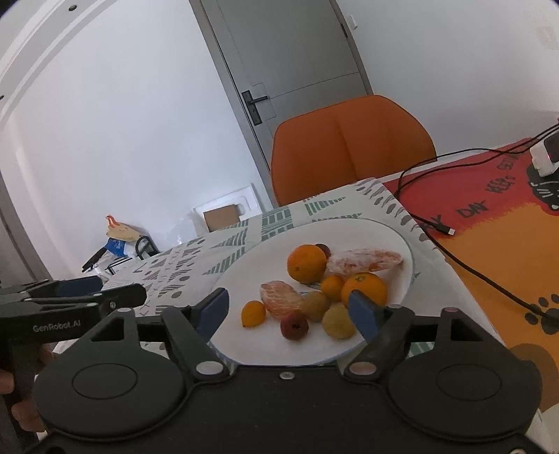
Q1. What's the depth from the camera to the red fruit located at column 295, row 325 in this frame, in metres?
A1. The red fruit located at column 295, row 325 sits about 0.211 m away.

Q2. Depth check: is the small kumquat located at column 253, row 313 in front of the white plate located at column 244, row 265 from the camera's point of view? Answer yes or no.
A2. yes

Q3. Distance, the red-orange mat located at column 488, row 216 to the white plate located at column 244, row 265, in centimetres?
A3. 31.8 cm

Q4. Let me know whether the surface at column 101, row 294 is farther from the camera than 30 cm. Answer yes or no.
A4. no

